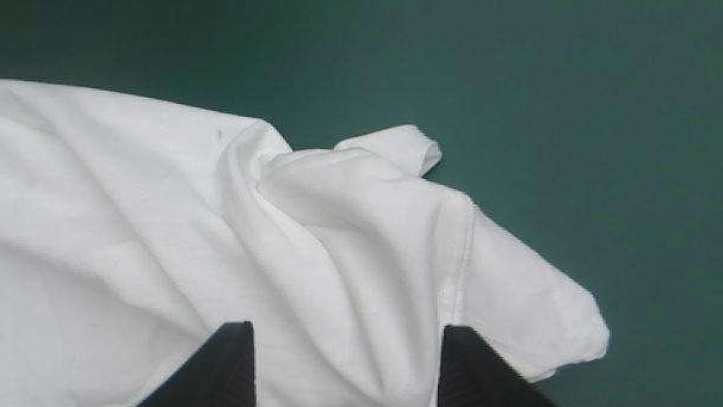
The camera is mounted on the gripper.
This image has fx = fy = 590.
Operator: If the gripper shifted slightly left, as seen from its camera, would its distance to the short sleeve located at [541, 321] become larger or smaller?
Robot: larger
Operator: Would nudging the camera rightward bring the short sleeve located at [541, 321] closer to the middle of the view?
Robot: yes
